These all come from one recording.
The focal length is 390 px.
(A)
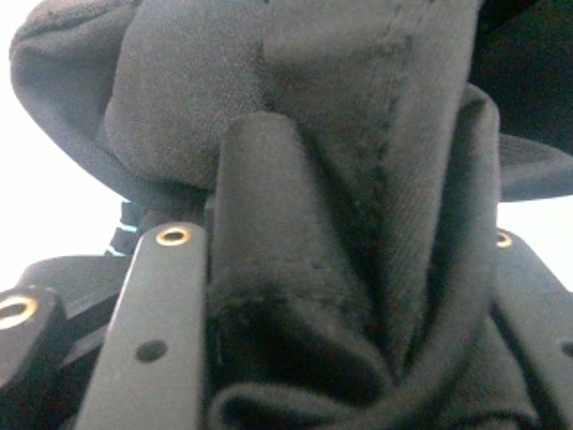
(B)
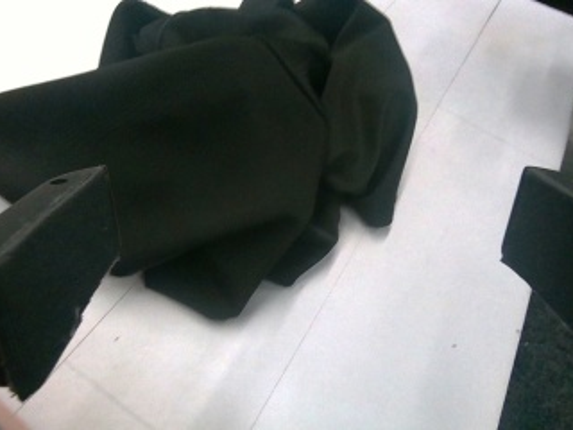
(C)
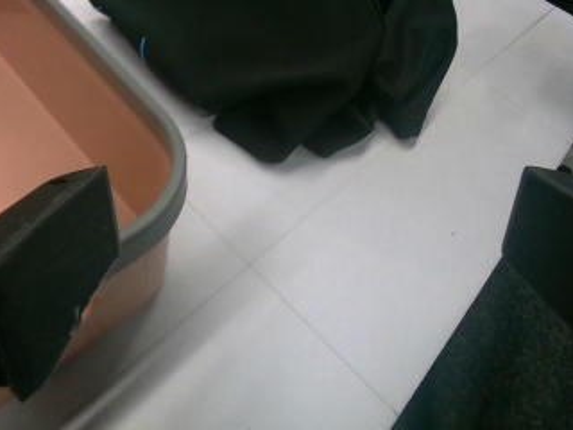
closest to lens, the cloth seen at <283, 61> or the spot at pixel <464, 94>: cloth seen at <283, 61>
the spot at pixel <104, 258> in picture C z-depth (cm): 8.3
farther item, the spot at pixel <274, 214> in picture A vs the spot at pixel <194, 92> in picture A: spot at pixel <194, 92> in picture A
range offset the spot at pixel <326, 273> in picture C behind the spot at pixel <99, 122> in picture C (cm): 3.6
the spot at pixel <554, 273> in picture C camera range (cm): 7.8
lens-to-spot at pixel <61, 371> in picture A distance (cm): 6.3
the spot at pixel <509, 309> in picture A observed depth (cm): 6.5
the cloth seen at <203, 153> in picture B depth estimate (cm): 19.2
